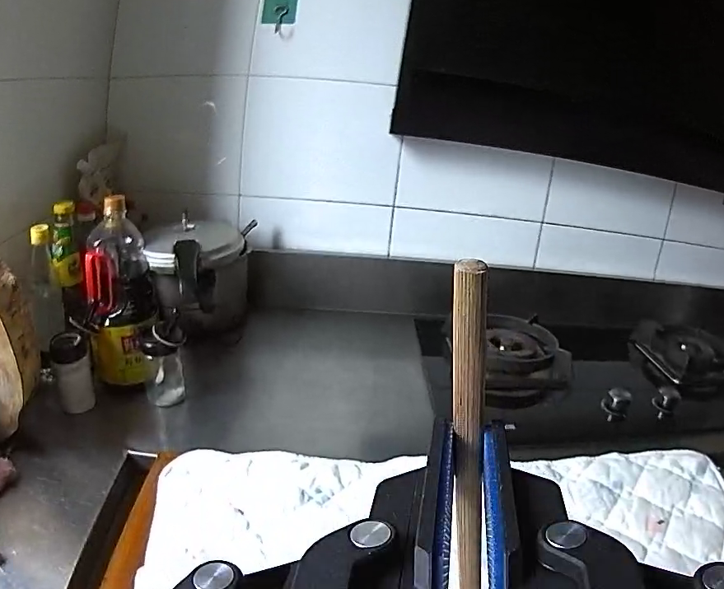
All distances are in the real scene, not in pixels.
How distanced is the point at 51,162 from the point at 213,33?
41.2cm

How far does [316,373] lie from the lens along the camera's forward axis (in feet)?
2.81

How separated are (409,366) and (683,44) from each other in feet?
2.87

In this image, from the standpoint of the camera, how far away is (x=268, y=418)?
73.0 centimetres

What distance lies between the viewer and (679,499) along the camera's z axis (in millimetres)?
527

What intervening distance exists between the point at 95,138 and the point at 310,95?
0.47 metres

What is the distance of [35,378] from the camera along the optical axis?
0.58 m

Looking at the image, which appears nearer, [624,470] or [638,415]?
[624,470]

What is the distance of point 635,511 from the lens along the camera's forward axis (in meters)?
0.52

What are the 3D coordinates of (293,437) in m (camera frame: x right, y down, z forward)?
(-0.101, 0.197, 0.693)

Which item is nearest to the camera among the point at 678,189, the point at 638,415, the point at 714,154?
the point at 638,415

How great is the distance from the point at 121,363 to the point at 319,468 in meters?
0.36

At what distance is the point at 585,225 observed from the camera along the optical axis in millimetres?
1069

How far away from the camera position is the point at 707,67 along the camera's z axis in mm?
830

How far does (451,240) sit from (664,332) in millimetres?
517

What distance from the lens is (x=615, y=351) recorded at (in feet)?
3.28

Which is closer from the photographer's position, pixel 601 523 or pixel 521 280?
pixel 601 523

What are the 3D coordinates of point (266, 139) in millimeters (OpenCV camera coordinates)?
(-206, -315, 1008)

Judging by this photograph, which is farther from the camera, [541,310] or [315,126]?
[541,310]

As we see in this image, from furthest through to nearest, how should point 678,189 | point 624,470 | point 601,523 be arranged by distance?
point 678,189
point 624,470
point 601,523

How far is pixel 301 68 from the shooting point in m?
0.95

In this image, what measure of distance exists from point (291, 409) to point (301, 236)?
1.445 feet

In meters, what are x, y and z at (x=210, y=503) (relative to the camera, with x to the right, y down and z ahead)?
(-0.181, 0.230, 0.525)
